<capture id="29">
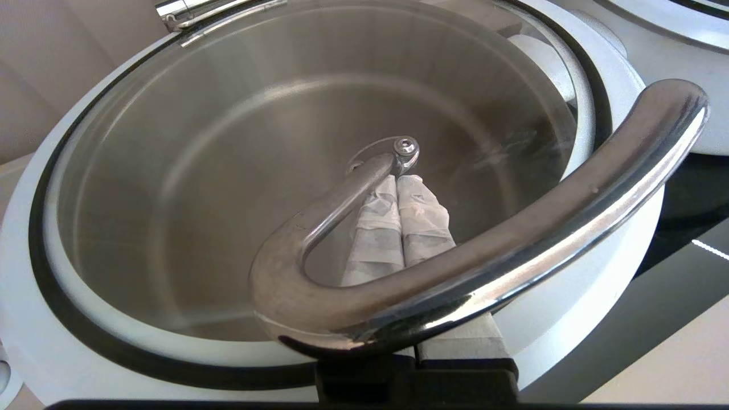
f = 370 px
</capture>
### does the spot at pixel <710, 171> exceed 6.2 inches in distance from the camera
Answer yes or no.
yes

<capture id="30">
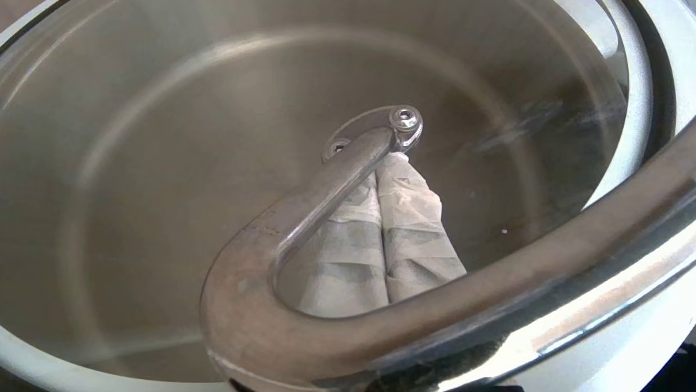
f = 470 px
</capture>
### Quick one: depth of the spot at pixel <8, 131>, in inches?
The camera is 9 inches from the spot at pixel <8, 131>.

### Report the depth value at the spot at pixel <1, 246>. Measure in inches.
I'd say 8 inches.

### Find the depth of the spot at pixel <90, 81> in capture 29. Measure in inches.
Roughly 15 inches.

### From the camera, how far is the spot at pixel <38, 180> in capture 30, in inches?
It's roughly 10 inches from the lens.

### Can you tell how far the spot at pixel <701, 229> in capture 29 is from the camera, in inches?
It's 13 inches away.

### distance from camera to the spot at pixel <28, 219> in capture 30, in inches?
Somewhere near 9 inches.

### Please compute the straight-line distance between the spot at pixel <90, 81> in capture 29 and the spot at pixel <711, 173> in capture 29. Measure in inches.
That's roughly 24 inches.

